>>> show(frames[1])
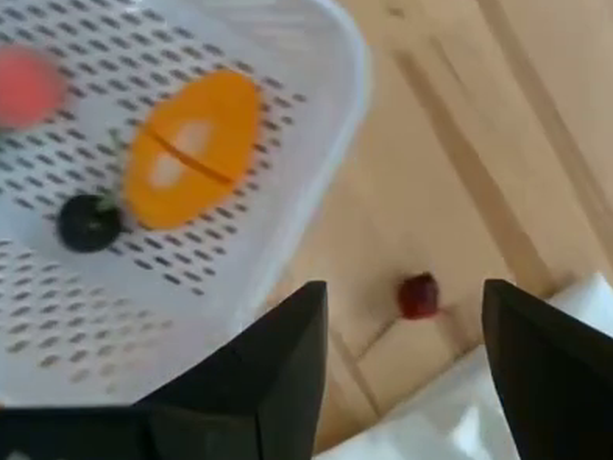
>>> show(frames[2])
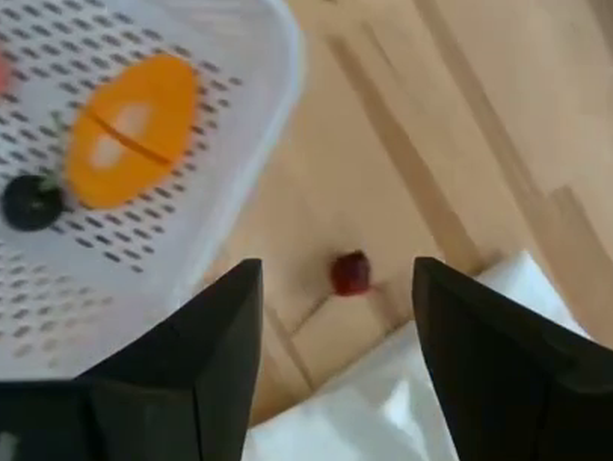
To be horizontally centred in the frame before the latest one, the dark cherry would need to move right.
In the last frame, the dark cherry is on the left.
